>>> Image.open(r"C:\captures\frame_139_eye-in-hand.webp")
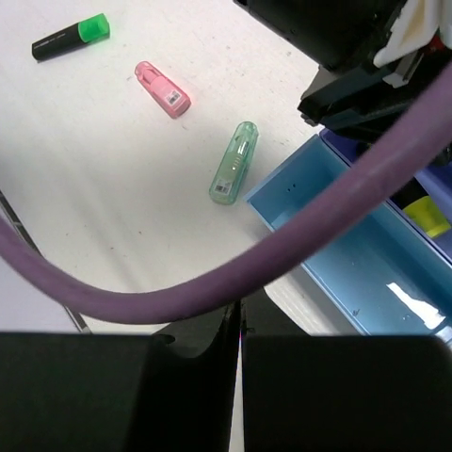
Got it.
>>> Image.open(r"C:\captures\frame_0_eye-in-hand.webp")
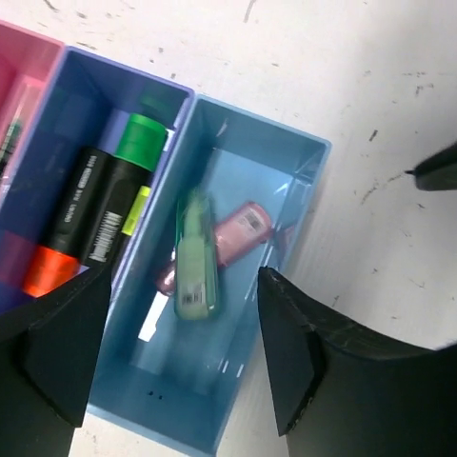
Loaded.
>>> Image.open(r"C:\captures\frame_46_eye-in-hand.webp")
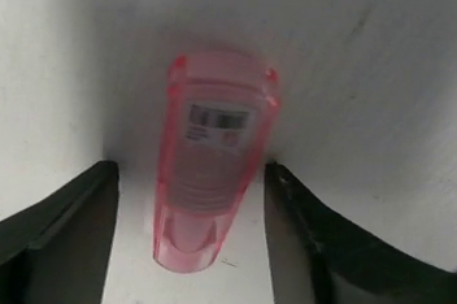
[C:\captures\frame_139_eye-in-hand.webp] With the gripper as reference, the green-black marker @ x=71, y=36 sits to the left.
